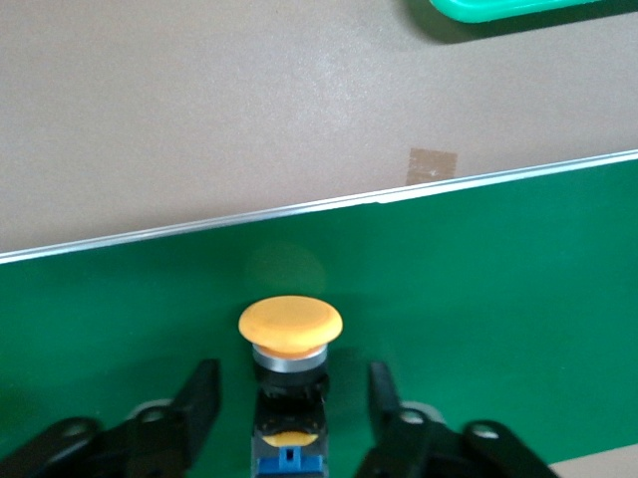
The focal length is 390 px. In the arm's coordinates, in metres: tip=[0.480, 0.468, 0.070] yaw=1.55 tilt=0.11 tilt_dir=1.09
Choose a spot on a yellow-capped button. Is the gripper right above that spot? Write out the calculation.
Yellow-capped button: pixel (291, 323)
Going straight down, the gripper lands at: (296, 380)
Error right in the picture ~ -0.002 m
Error up in the picture ~ 0.032 m
Picture right, in the arm's axes = (cos(yaw), sin(yaw)) = (cos(1.55), sin(1.55)) = (0.021, 1.000)
Picture up, in the arm's axes = (-sin(yaw), cos(yaw)) = (-1.000, 0.021)
Move = error right * picture right + error up * picture up = -0.002 * (0.021, 1.000) + 0.032 * (-1.000, 0.021) = (-0.032, -0.001) m
Target = tip + move = (0.480, 0.468) + (-0.032, -0.001) = (0.448, 0.467) m
Length of the move = sqrt((-0.032)**2 + (-0.001)**2) = 0.032 m
Lined up (within 0.02 m)? 0.032 >= 0.02, so no
